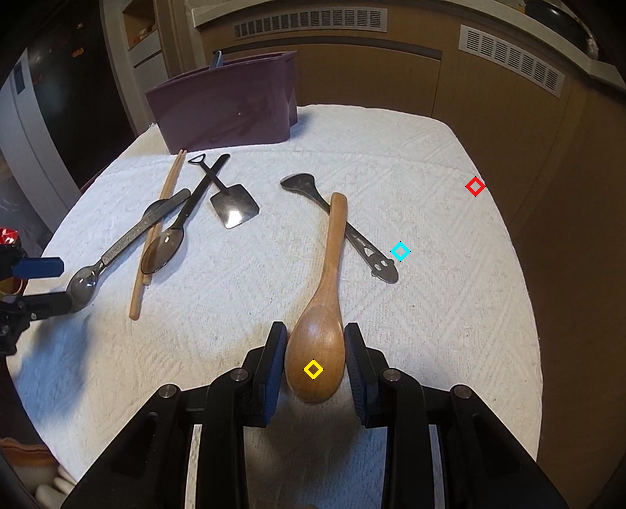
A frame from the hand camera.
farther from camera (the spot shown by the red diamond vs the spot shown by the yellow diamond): The spot shown by the red diamond
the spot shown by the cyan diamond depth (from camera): 157 mm
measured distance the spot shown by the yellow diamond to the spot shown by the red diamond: 233 mm
